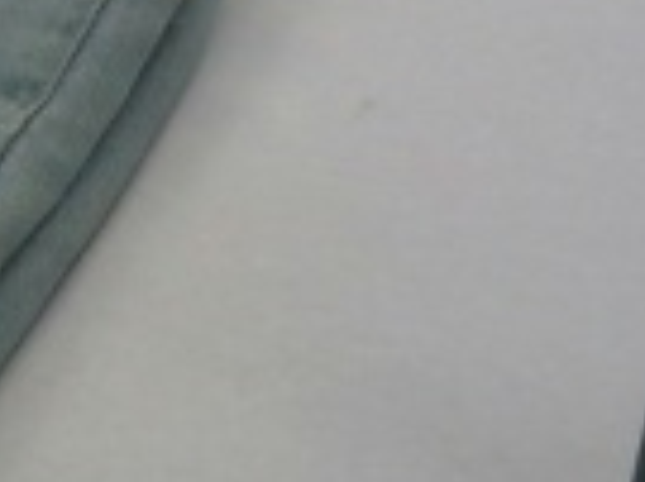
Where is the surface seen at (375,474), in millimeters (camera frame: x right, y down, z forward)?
(8, 40, 181)

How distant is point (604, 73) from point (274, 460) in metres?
0.132

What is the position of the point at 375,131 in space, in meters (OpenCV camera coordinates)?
(0.010, -0.025, 0.254)

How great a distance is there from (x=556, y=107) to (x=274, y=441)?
4.42 inches

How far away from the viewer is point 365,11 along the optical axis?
0.293 metres

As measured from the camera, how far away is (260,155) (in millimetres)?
249

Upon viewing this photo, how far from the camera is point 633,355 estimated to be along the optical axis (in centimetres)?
20.1

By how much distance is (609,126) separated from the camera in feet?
0.826

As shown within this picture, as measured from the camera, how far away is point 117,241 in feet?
0.751

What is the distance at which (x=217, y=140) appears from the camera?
0.254 meters

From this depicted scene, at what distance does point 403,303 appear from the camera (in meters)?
0.212

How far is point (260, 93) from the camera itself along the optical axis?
10.53 inches

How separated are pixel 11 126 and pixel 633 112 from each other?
0.446 feet

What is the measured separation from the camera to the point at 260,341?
205 mm

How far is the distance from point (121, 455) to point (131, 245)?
0.058 metres

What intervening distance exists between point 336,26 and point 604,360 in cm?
12.7

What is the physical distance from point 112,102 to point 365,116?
0.060m

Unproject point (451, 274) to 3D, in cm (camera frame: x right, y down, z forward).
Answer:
(2.4, 0.7, 21.8)
